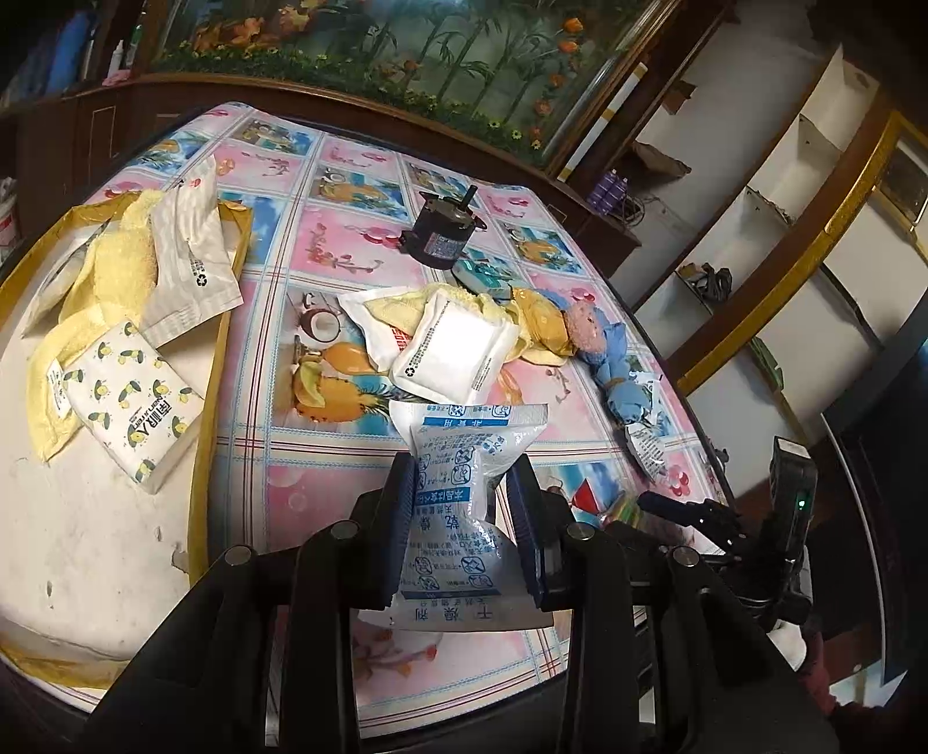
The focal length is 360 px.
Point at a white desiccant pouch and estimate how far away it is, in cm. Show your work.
Location: (452, 359)
Endpoints: (414, 334), (496, 376)
Span in the image = sqrt((496 - 414)**2 + (376 - 334)**2) = 92 px
True span ~ 6.2 cm
Distance = focal length * true span / span in the image = 360 * 6.2 / 92 = 24.3 cm
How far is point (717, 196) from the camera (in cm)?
116.5
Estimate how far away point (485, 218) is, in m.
0.523
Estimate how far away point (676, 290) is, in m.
1.252
